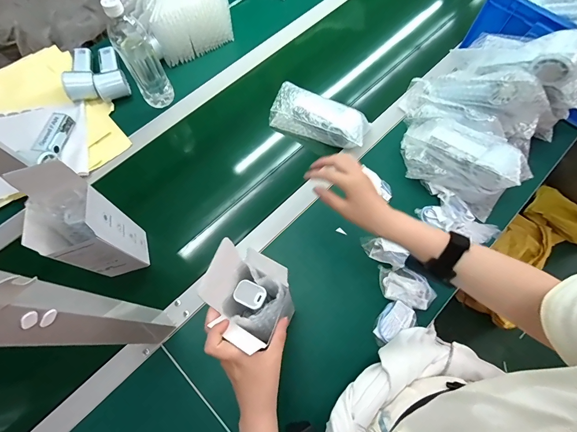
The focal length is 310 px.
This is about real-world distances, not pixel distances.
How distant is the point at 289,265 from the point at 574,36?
1.872 feet

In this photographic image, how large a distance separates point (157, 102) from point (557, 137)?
0.844m

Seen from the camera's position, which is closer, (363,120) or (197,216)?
(363,120)

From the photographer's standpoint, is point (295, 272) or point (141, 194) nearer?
point (295, 272)

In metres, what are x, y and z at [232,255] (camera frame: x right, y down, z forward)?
(-0.065, 0.046, 0.363)

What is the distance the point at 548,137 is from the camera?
2.054 ft

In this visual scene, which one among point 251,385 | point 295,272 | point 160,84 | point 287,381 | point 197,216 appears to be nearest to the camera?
point 251,385

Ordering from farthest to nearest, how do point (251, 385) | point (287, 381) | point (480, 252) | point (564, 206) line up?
point (564, 206), point (287, 381), point (480, 252), point (251, 385)

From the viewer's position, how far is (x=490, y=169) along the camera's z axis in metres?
0.506

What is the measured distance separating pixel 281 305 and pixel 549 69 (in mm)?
556

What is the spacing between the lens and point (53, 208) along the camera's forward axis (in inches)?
15.66

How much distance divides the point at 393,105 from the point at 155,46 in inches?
21.53

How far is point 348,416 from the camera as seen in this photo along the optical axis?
384 millimetres

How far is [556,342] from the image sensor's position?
26.3 cm

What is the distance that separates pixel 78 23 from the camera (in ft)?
3.879

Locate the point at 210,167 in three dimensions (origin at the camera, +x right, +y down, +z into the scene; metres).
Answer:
(-0.266, -0.164, 1.055)

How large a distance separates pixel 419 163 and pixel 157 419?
657 millimetres

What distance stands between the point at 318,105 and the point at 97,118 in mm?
483

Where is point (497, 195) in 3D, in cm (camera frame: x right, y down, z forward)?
(37.5, -3.6, 55.7)

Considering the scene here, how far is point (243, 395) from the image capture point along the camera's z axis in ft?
1.123

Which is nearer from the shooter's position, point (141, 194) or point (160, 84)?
point (160, 84)

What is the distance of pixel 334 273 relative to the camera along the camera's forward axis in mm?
587

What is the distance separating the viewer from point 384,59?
0.793 meters
